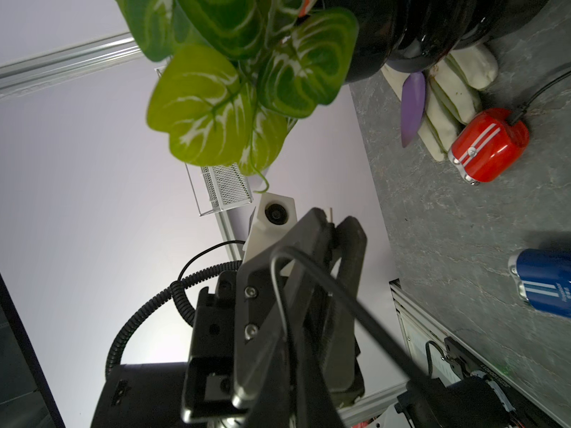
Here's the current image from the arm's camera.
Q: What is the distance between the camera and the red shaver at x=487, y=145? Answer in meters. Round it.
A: 0.23 meters
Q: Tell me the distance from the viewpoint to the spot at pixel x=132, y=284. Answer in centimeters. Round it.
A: 62 centimeters
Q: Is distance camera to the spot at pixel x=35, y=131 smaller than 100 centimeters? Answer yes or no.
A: yes
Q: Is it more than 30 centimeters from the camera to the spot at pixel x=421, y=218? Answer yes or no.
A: yes
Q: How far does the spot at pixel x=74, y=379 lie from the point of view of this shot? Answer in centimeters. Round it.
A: 64 centimeters
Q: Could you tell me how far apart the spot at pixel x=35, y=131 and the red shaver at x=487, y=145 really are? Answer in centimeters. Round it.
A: 86 centimeters
